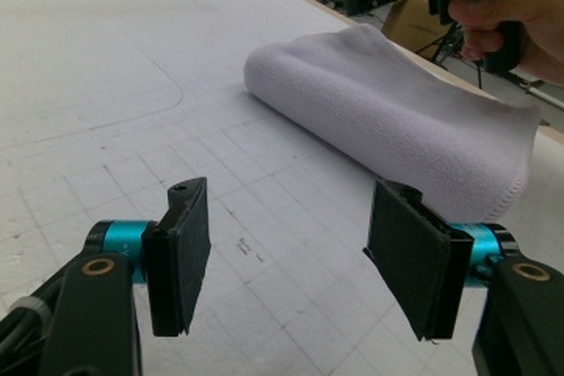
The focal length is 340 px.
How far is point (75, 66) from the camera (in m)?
0.238
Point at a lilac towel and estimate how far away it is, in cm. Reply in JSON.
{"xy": [441, 138], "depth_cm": 18.9}
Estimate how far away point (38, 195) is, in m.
0.156
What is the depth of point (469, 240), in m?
0.068
